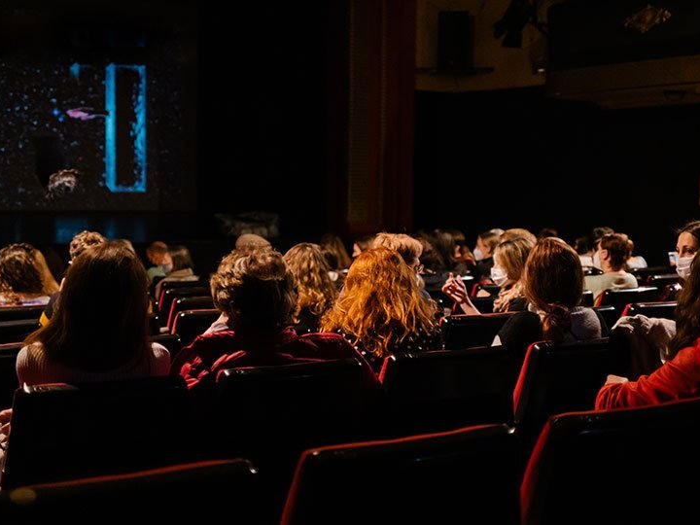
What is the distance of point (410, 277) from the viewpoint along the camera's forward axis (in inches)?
119

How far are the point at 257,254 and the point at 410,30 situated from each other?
9507 millimetres

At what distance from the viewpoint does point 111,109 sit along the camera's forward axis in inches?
461

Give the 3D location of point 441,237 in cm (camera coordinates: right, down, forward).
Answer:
(66, -18, 662)

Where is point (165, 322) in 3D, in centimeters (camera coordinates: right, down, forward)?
(-102, 33, 512)

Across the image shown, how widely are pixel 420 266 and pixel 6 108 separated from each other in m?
7.57

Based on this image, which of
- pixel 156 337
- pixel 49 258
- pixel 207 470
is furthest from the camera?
pixel 49 258

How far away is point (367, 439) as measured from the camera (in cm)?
244

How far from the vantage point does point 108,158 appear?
11765 millimetres

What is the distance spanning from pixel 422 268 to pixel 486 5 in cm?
855

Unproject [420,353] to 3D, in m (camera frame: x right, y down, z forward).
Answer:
(0.19, 0.25, 2.49)

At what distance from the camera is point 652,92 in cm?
1041

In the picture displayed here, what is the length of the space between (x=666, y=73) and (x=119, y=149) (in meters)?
6.65

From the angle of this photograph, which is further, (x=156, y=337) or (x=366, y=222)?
(x=366, y=222)

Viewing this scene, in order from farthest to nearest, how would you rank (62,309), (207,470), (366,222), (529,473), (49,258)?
(366,222) → (49,258) → (62,309) → (529,473) → (207,470)

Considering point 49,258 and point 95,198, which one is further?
point 95,198

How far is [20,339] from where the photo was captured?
323cm

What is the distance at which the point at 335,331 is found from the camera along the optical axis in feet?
10.1

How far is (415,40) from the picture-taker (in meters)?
12.4

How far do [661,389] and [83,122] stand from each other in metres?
10.5

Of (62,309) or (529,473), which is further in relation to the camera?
(62,309)

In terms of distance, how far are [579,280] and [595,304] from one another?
5.13 ft

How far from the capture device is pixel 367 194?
11.5m
